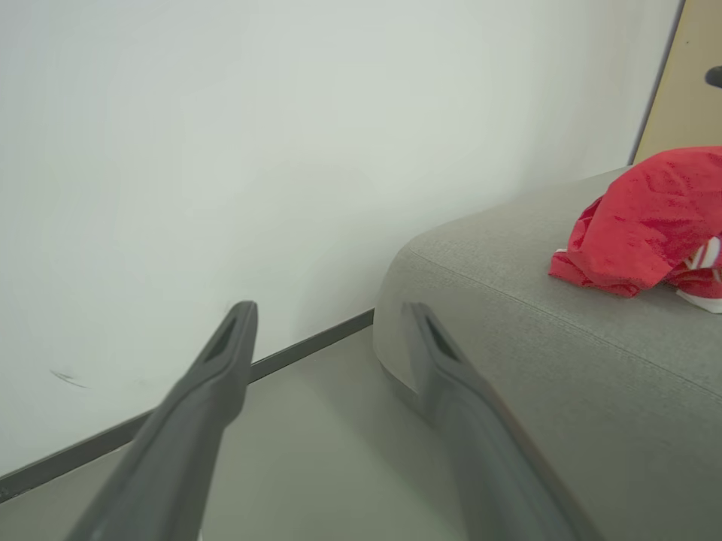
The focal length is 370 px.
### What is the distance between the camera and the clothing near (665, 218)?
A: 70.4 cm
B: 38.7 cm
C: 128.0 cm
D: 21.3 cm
B: 38.7 cm

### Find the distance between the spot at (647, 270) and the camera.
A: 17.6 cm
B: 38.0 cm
B: 38.0 cm

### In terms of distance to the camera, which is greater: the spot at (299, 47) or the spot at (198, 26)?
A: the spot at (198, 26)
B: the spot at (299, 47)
B: the spot at (299, 47)

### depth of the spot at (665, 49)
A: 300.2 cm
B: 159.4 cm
B: 159.4 cm

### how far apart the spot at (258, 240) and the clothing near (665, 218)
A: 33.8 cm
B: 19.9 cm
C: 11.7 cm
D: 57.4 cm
D: 57.4 cm

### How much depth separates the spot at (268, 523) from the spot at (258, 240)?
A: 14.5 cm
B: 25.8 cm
A: 14.5 cm

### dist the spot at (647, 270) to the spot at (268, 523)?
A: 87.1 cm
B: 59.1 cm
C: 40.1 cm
B: 59.1 cm

